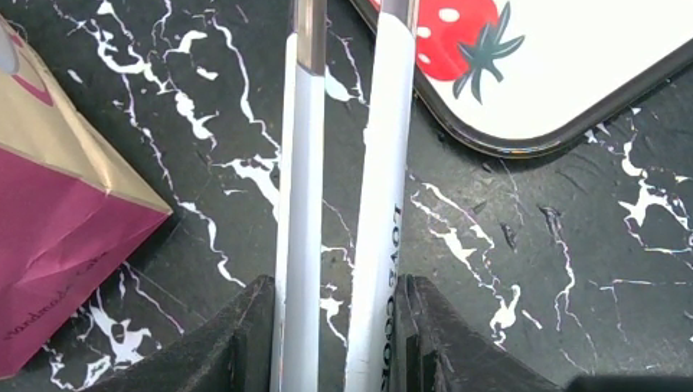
the surface at <502, 385> vs the surface at <490, 186> nearer:
the surface at <502, 385>
larger camera distance the surface at <421, 319> or the surface at <169, 143>:
the surface at <169, 143>
depth at the surface at <674, 198>:
286mm
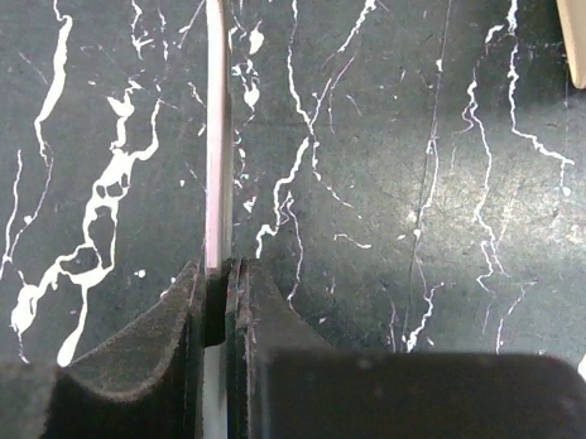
the surface at <523, 143> vs the surface at <47, 339> nearer:
the surface at <523, 143>
larger camera distance the surface at <75, 3> or the surface at <566, 239>:
the surface at <75, 3>
depth at the surface at <174, 263>:
210mm
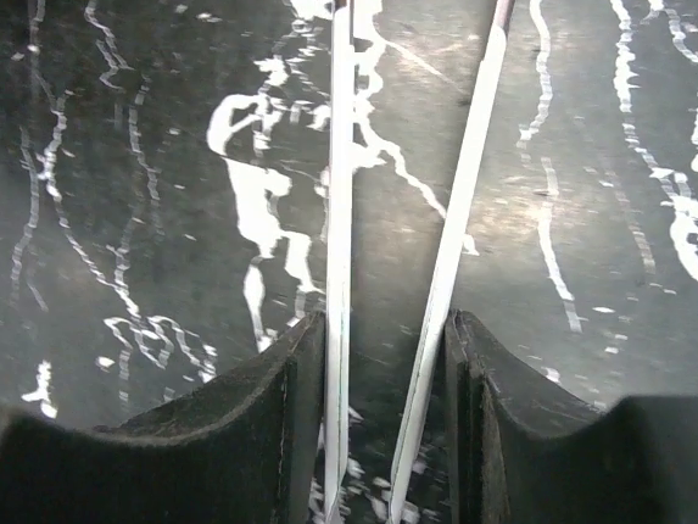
the surface at <462, 54> vs the surface at <551, 395> nearer:
the surface at <551, 395>
depth at the surface at <564, 29>:
162mm
